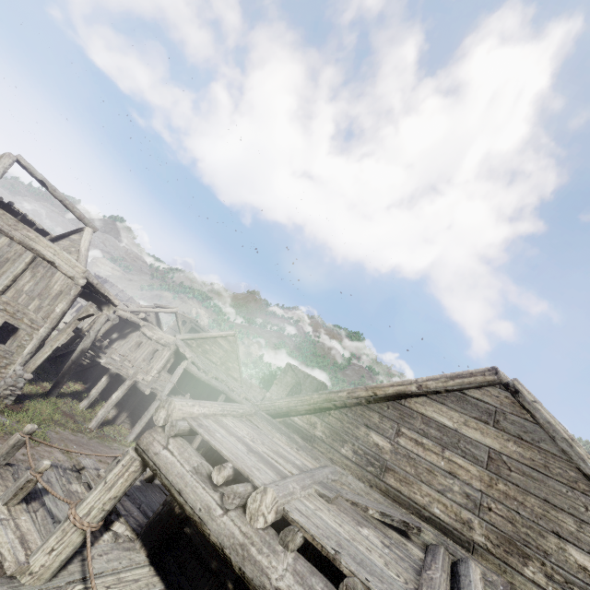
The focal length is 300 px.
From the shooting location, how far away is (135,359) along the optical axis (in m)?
20.7

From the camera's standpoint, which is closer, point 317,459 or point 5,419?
point 317,459

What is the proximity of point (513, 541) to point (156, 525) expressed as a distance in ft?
19.7

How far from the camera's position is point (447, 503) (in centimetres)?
487

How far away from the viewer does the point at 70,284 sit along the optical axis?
1449 cm

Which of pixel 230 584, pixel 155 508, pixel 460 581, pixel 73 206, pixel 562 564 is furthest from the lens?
pixel 73 206

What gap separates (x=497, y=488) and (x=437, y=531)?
1.20 meters

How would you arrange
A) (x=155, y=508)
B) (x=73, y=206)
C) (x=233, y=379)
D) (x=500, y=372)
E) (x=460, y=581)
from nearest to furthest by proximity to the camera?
(x=460, y=581), (x=500, y=372), (x=155, y=508), (x=73, y=206), (x=233, y=379)

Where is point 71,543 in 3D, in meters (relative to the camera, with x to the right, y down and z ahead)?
(-3.07, 3.41, 4.05)

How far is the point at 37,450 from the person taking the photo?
988 cm

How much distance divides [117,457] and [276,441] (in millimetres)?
4228

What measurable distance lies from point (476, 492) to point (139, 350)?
850 inches

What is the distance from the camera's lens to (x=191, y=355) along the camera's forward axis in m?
18.8

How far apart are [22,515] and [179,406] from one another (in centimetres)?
287

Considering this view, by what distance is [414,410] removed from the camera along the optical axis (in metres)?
5.79

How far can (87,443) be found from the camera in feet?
40.8

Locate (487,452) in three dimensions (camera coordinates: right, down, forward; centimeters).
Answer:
(328, 268, 503)

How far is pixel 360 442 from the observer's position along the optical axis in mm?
5848

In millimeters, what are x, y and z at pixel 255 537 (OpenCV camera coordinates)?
(-454, 2813, 3416)

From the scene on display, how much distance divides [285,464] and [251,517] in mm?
1281

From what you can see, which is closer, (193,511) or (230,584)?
(193,511)

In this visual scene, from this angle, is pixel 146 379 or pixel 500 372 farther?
pixel 146 379

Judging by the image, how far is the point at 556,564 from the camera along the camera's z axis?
409 centimetres
